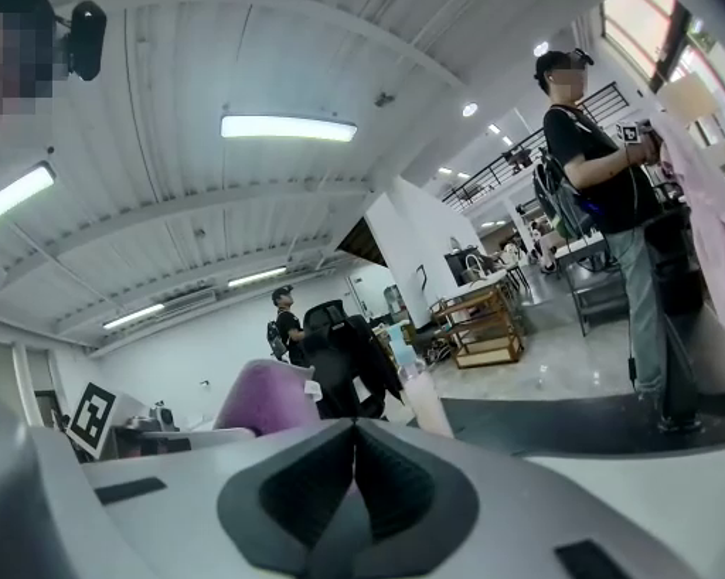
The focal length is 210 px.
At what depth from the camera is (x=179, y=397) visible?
3.329 metres

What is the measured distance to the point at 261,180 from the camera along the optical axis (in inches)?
92.54

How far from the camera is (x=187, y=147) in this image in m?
1.425

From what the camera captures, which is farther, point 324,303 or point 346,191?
point 346,191

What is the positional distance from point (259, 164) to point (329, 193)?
1.045 meters

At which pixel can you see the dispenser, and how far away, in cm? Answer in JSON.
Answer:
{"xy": [431, 404], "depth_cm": 24.6}

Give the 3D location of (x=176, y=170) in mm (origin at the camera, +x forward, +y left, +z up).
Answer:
(1543, 1756, 1204)

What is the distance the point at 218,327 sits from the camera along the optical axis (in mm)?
4085

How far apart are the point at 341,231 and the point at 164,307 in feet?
13.277

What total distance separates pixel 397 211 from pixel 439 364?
2.226 metres

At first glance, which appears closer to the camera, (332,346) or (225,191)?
(332,346)

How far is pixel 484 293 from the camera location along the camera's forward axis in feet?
6.533

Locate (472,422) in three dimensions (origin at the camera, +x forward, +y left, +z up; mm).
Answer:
(284, -180, -209)

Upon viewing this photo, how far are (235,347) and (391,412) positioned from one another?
148.79 inches

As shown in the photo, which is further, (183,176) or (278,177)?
(278,177)

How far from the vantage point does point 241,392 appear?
6.79 inches

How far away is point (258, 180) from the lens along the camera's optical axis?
7.650 ft

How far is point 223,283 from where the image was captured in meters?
4.164
